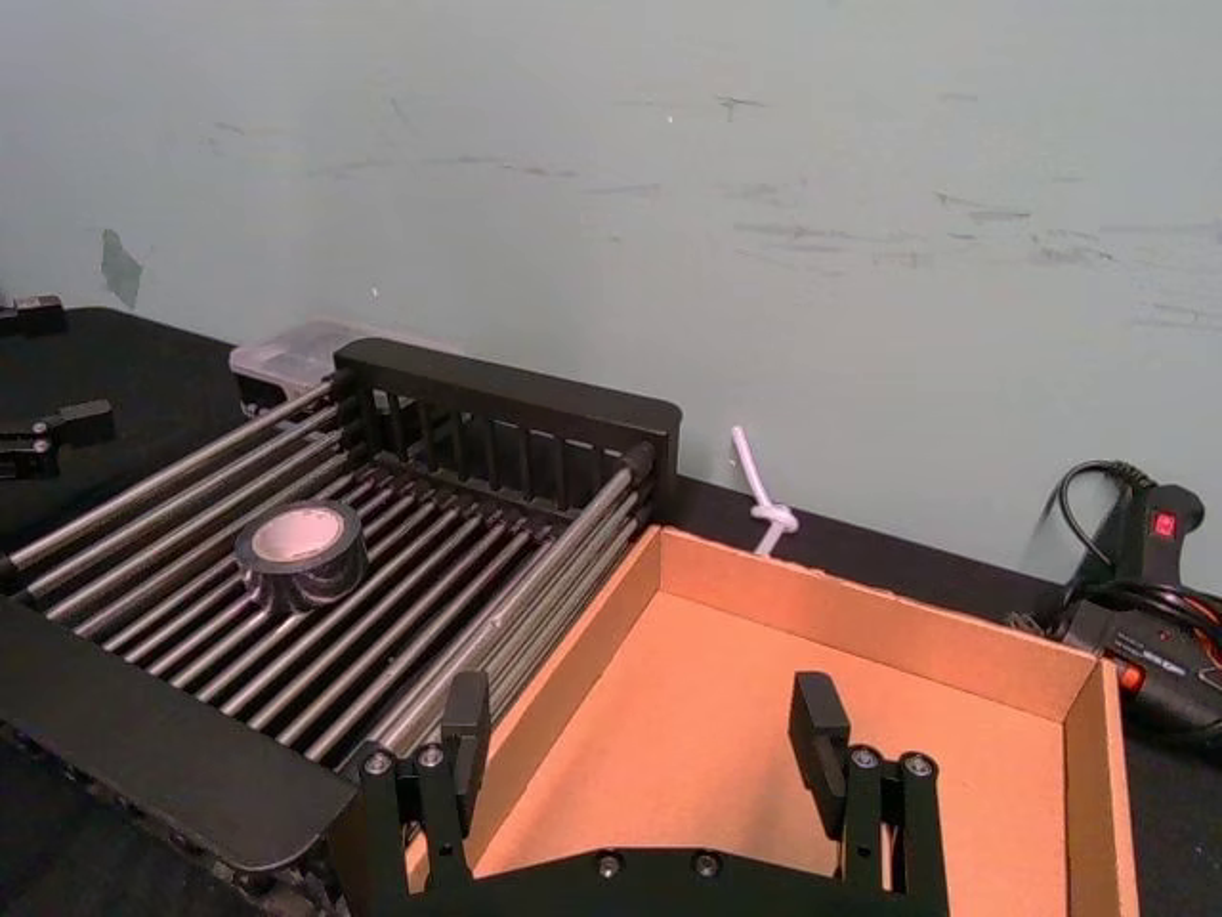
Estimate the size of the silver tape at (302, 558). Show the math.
Actual span ≈ 5.6 cm
Edges: (241, 572), (363, 542)
Span in pixels = √((363 - 241)² + (572 - 542)²) = 126 px
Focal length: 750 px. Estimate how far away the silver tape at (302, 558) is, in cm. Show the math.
Distance = focal length · actual span / span in pixels = 750 · 5.6 / 126 = 33.3 cm
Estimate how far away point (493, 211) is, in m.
0.47
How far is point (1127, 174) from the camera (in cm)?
30.9
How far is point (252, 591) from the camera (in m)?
0.36
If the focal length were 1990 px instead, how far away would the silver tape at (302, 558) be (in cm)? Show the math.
Distance = focal length · actual span / span in pixels = 1990 · 5.6 / 126 = 88.4 cm
